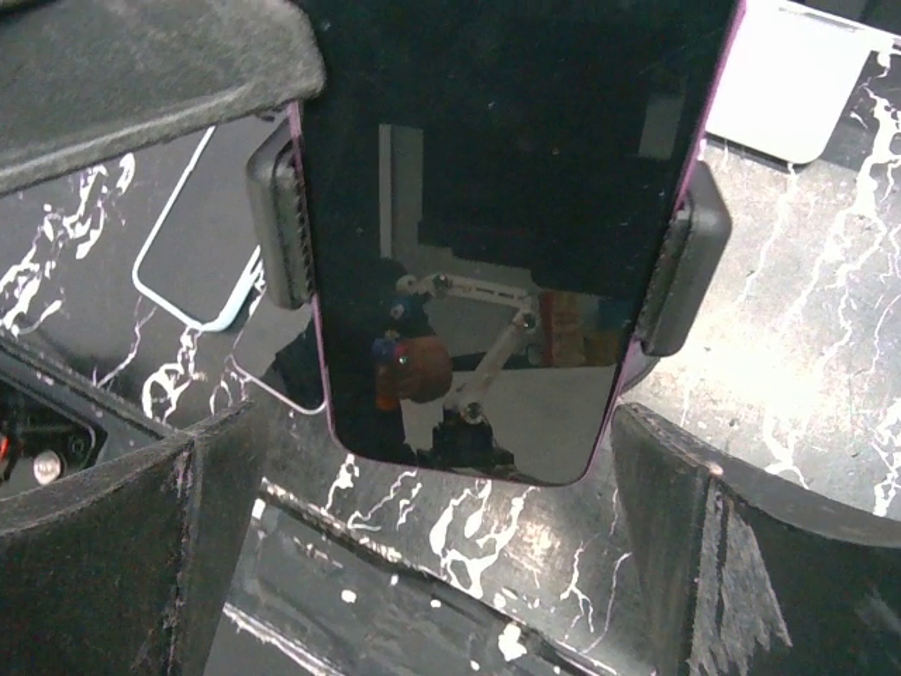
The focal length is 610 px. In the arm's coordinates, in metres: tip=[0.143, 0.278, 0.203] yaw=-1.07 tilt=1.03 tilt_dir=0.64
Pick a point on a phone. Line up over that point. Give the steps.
Phone: at (200, 252)
Spot straight below the gripper: (436, 416)
Offset right in the picture ~ -0.200 m
Offset up in the picture ~ 0.107 m
Picture right, in the arm's axes = (cos(yaw), sin(yaw)) = (cos(-1.07), sin(-1.07)) = (0.480, -0.877)
Picture up, in the arm's axes = (-sin(yaw), cos(yaw)) = (0.877, 0.480)
Move = offset right * picture right + offset up * picture up = -0.200 * (0.480, -0.877) + 0.107 * (0.877, 0.480) = (-0.002, 0.227) m
New position = tip + move = (0.143, 0.278) + (-0.002, 0.227) = (0.141, 0.505) m
Distance to move = sqrt((-0.002)**2 + 0.227**2) = 0.227 m
Already lined up (within 0.02 m)? 0.227 >= 0.02, so no
